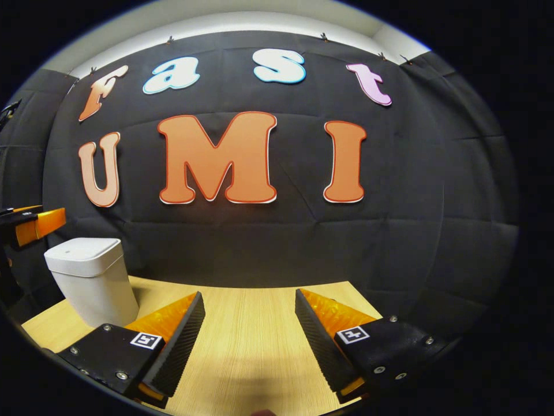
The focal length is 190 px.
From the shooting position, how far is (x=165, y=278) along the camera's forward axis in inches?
26.59

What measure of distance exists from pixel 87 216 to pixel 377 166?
142.3 centimetres

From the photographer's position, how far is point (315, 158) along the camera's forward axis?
2.350 feet

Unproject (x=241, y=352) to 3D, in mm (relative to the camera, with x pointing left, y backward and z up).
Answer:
(75, -376, -479)

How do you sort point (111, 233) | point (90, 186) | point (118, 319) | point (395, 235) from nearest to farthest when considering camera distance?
point (118, 319) < point (90, 186) < point (111, 233) < point (395, 235)

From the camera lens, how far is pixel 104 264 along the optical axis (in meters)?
0.325

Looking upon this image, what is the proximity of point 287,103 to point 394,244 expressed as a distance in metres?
0.983

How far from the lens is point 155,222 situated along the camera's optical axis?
2.038 ft

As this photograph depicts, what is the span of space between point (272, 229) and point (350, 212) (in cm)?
36.7

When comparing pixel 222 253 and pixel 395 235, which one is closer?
pixel 222 253

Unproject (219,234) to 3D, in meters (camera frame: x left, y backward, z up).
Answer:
(0.221, -0.685, -0.117)

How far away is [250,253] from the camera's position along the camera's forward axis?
72.8 cm

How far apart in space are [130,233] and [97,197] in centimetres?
24.8

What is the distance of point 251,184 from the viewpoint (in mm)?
674

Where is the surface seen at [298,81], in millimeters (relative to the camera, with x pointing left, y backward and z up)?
(-135, -657, 650)

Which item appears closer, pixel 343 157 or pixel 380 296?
pixel 343 157

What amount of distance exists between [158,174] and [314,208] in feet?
2.103

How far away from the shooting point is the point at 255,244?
2.378 ft

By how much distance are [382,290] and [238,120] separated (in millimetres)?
1294

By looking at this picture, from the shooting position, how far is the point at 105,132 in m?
0.474

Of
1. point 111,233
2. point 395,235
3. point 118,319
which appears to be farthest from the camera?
point 395,235

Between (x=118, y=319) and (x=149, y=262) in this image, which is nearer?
(x=118, y=319)

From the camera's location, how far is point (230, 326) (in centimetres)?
49.6
